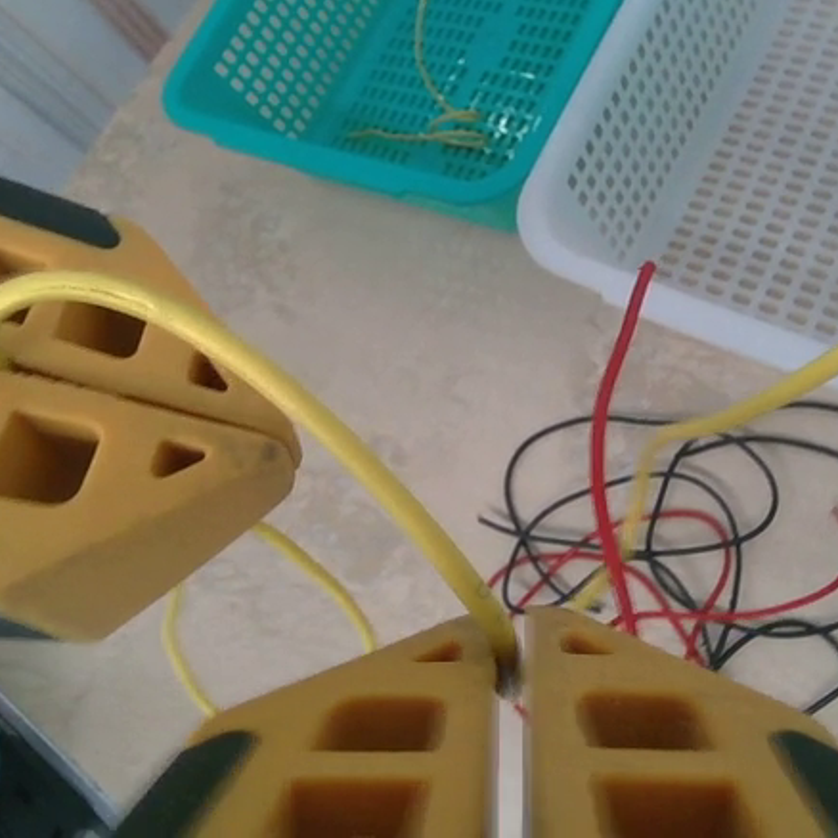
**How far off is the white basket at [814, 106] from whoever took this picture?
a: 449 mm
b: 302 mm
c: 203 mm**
a: 449 mm

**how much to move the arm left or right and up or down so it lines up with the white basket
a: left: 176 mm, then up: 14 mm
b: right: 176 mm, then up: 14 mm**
b: right: 176 mm, then up: 14 mm

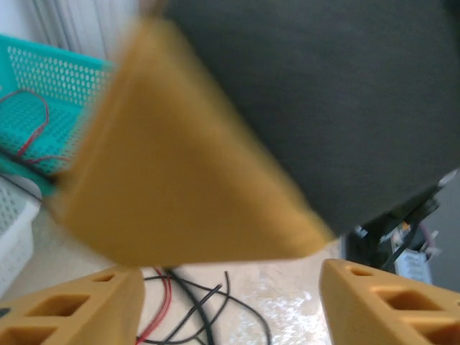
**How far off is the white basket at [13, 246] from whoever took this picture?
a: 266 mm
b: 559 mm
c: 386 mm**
a: 266 mm

